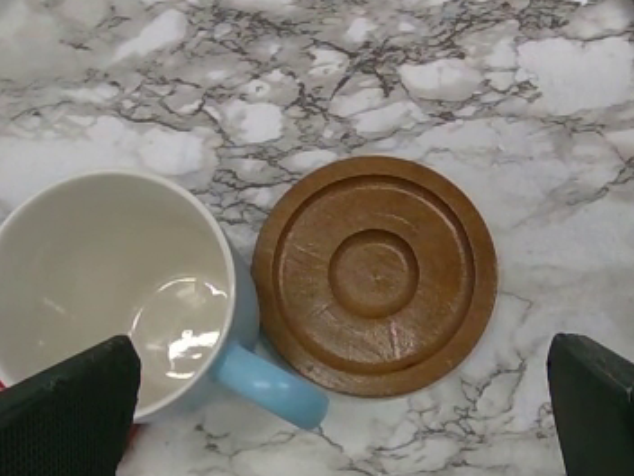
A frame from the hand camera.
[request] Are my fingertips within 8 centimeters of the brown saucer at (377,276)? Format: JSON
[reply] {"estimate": false}
